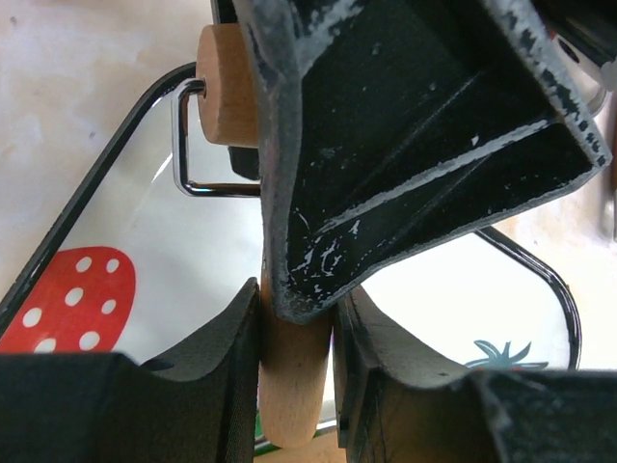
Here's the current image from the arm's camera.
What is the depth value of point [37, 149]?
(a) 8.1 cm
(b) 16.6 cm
b
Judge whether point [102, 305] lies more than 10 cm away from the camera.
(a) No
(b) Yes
b
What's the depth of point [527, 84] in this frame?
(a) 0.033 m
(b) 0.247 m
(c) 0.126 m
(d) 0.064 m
d
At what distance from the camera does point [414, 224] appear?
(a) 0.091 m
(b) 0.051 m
a
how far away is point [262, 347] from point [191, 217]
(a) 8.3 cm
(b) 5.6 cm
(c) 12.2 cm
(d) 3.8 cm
a
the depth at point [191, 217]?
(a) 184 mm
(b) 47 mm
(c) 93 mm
a
